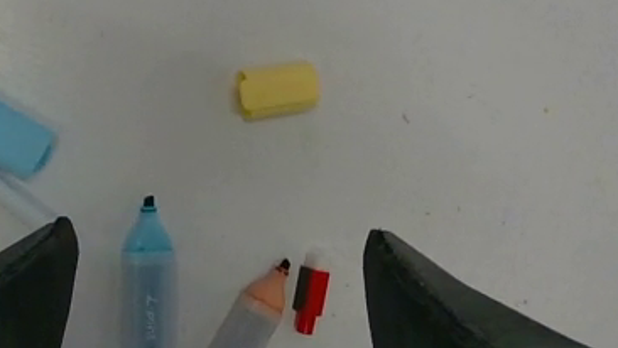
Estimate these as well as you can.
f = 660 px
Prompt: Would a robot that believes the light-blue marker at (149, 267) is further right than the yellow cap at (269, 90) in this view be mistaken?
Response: yes

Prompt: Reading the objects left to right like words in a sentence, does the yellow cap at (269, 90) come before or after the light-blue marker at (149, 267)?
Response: after

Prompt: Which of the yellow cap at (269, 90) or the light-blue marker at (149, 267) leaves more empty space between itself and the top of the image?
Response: the light-blue marker

